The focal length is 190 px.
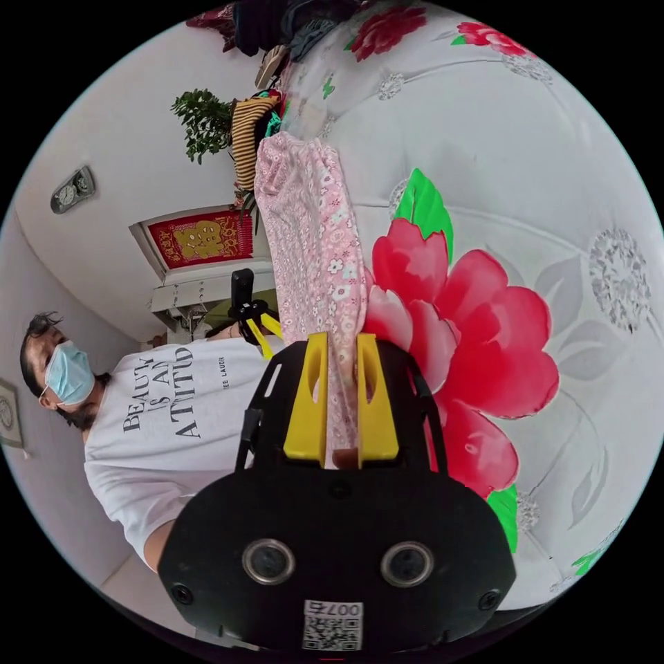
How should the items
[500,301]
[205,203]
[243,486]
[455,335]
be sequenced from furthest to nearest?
[205,203]
[455,335]
[500,301]
[243,486]

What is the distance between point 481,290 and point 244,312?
0.439 metres

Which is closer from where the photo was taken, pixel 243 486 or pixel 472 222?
pixel 243 486

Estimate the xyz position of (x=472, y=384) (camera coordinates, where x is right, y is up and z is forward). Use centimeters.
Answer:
(7.2, -2.3, 8.5)

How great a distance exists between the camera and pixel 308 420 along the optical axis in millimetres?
71

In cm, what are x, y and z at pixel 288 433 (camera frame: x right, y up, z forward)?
(-1.7, -3.4, 6.6)

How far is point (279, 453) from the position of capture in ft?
0.198

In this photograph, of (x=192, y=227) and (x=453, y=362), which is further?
(x=192, y=227)

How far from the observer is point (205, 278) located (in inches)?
81.48

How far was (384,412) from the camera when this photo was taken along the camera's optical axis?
0.238 ft

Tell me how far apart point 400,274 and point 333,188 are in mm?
96

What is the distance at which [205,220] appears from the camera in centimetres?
150.1

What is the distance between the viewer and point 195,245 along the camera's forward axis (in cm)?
174.6

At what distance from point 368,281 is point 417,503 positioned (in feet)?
0.490

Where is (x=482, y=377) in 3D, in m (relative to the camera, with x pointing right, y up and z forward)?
(0.075, -0.018, 0.080)

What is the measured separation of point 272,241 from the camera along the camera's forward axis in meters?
0.440

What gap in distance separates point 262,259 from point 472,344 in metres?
2.432

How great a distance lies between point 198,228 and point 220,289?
78.2 cm

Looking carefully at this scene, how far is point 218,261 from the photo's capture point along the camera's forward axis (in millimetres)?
2094

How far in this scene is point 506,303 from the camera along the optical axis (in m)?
0.065

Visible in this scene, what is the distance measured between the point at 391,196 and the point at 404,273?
5.8 centimetres

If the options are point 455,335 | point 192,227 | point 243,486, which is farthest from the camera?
point 192,227
